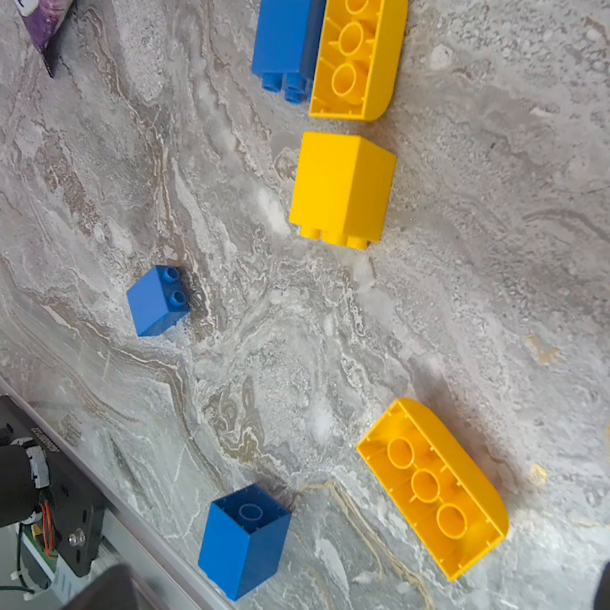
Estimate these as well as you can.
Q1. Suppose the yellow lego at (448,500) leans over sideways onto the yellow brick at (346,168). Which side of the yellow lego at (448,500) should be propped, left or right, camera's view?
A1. left

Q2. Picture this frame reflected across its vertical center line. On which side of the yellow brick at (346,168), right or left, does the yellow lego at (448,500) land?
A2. left

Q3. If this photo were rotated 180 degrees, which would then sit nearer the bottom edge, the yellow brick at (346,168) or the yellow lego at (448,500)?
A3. the yellow brick

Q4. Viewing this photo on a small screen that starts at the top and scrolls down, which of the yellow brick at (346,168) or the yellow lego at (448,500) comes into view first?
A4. the yellow brick

